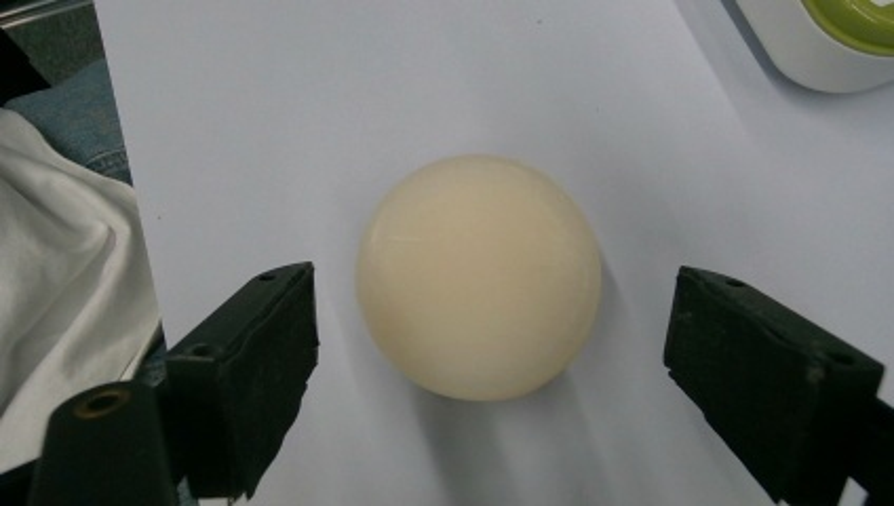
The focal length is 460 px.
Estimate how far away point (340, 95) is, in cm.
17.0
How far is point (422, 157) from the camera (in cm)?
16.2
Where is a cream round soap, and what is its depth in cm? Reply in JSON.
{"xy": [479, 279], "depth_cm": 11.7}
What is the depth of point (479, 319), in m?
0.115
